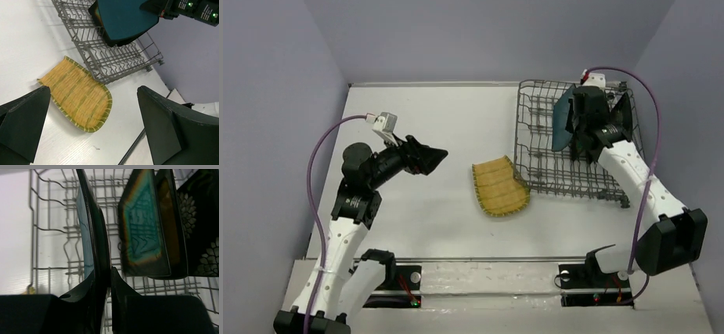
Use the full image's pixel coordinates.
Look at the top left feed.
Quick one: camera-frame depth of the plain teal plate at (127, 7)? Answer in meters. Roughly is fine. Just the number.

0.49

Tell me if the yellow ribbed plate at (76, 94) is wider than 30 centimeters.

No

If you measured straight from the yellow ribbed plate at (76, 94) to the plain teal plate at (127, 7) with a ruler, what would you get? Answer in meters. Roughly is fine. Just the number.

0.31

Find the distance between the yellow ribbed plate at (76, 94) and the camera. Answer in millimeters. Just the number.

461

